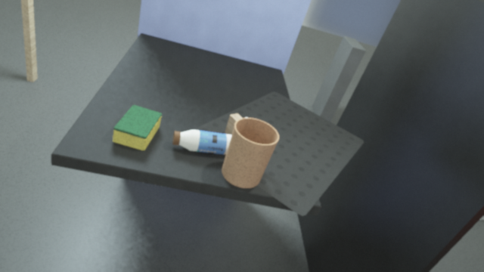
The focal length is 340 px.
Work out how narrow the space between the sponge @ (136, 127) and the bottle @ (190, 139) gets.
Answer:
About 4 centimetres.
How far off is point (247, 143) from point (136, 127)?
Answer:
About 24 centimetres.
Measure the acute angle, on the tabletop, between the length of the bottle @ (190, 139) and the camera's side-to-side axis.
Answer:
About 10°.
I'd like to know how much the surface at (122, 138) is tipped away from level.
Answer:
About 90°.
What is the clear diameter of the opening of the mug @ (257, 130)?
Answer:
About 9 centimetres.
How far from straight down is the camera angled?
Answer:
About 58°.
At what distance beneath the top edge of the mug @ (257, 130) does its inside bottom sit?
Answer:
About 11 centimetres.
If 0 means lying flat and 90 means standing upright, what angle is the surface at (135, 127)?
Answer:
About 0°.
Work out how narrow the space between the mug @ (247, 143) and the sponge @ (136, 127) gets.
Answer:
About 17 centimetres.
